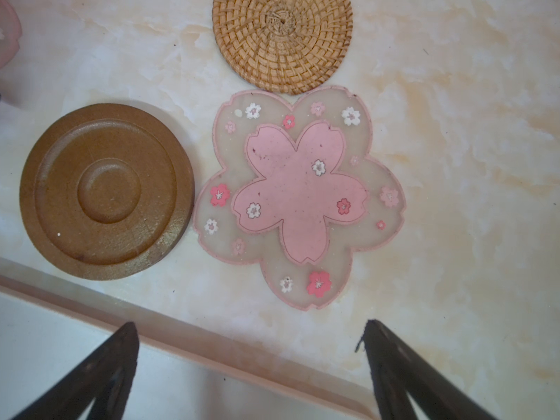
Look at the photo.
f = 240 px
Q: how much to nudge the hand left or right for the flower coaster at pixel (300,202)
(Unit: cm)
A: Right: 3.7 cm.
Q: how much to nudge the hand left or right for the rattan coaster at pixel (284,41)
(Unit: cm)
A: Right: 2.5 cm.
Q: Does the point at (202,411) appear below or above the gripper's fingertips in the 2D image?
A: Below.
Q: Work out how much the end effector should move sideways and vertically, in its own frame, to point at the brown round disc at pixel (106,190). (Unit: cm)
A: Left: 9.8 cm, then up: 2.4 cm.
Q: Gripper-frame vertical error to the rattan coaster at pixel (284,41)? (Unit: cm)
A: Up: 11.1 cm.
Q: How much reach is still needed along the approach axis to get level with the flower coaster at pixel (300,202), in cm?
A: 9.3 cm.
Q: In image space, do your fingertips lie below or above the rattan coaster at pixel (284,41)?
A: Below.
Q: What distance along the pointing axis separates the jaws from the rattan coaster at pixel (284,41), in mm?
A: 150 mm.
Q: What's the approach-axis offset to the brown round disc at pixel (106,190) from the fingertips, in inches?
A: 3.3 in.
